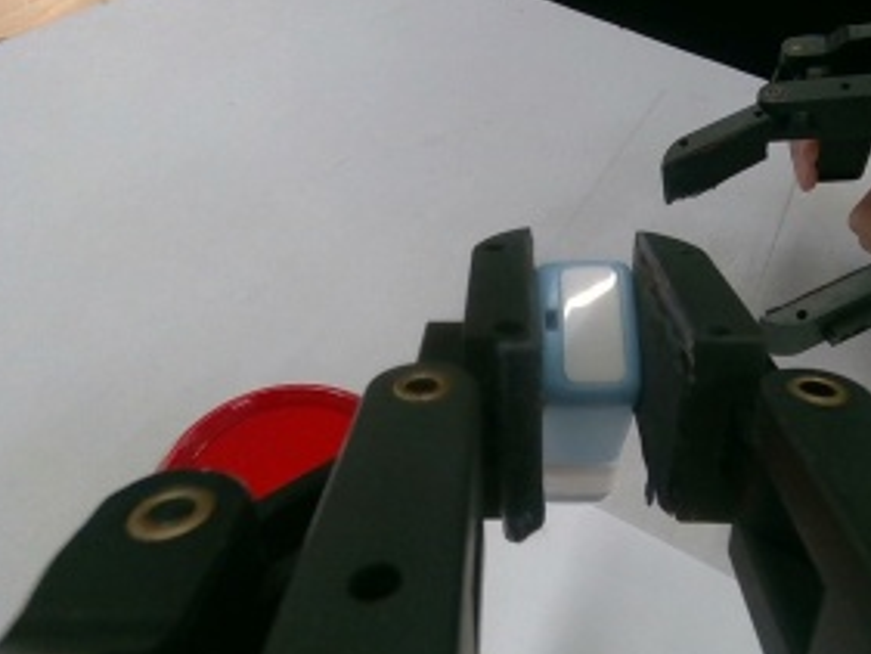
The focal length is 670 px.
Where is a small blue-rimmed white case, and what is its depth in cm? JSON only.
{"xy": [587, 311], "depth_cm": 10.9}
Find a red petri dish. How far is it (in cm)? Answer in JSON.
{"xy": [274, 432], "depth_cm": 20.9}
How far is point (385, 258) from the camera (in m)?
0.29
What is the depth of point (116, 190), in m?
0.28
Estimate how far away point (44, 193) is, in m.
0.28
